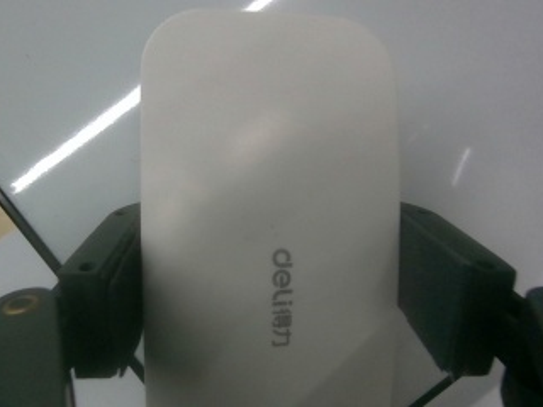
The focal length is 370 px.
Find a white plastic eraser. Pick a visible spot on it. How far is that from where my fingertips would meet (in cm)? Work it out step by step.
Where the fingertips would meet: pixel (264, 228), depth ≈ 11.4 cm
White plastic eraser: pixel (270, 165), depth ≈ 7.8 cm
Ahead = object depth - fingertip depth = 7.8 - 11.4 = -3.6 cm
Right of the fingertips ≈ -0.2 cm
Down from the fingertips ≈ -1.6 cm
Total distance = √(ahead² + right² + down²) = √((-3.6)² + (-0.2)² + (-1.6)²) = 3.9 cm
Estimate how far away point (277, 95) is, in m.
0.079
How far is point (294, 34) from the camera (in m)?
0.080
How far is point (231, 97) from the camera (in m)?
0.078
